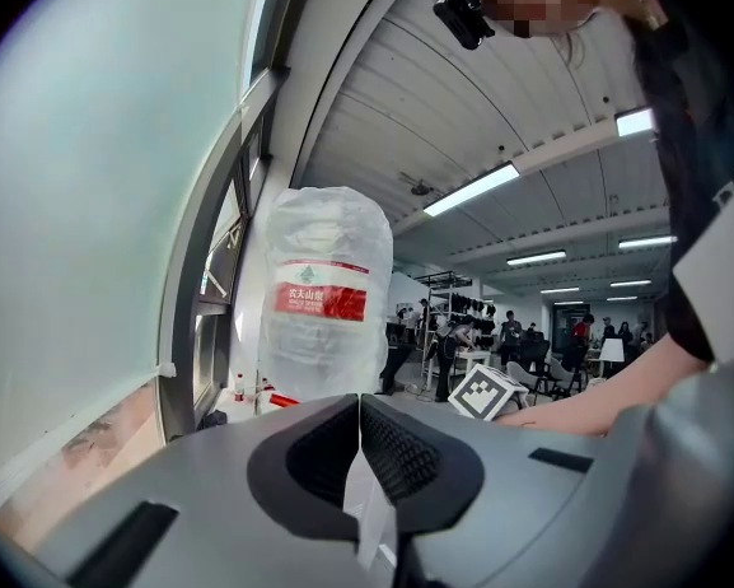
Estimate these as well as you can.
How far apart are the point at [190, 264] and the bottle located at [322, 303] in real space, point to point? I need it in inches. Answer: 25.1in.
Is the bottle located at [322, 303] nearer to the camera than the point at [435, 350], or the other way round? Answer: The bottle located at [322, 303].
Between the point at [401, 285] and the point at [190, 264], what's closest to the camera? Answer: The point at [190, 264].
Which sits further from the lens, the point at [405, 474] or the point at [449, 227]? Answer: The point at [449, 227].
Can you measure the point at [435, 350] to the point at [405, 474]? I need it in inches. Answer: 119.6in.
How much distance separates the camera from the point at [461, 404]? I need it in inches. Answer: 8.6in.
How distant is the point at [401, 285] from the point at [188, 247]? I need it in inches. Answer: 164.8in.
Work out how far the point at [188, 247] is from the camera's viewpoint. I need it in inches. Answer: 21.6in.
